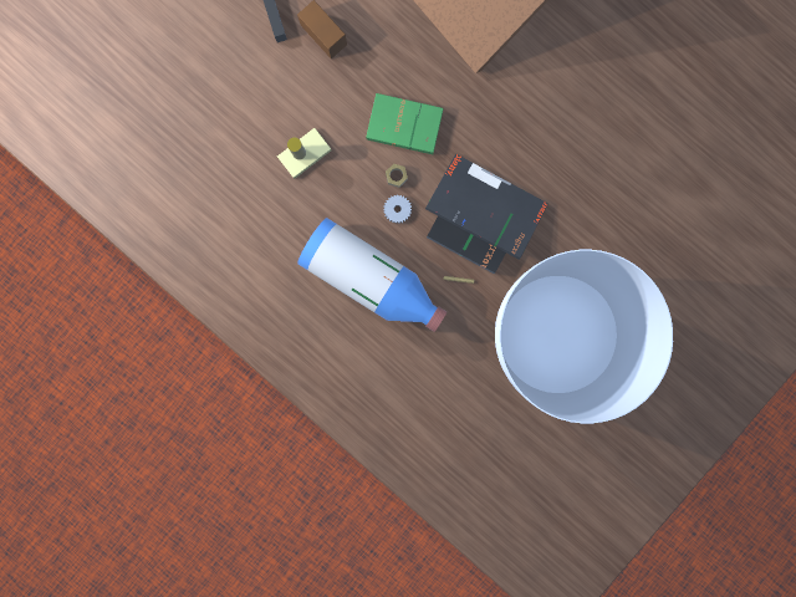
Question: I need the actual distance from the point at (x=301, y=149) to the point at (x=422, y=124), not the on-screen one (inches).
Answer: 6.3

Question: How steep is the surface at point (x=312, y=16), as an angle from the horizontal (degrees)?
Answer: 1

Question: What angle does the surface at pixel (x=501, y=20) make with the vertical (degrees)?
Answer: 50

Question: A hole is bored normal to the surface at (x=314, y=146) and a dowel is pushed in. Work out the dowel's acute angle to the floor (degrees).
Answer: 90

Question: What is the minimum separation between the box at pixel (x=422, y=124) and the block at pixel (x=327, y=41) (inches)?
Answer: 3.0

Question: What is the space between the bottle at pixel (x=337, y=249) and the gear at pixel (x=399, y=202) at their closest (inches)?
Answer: 1.8

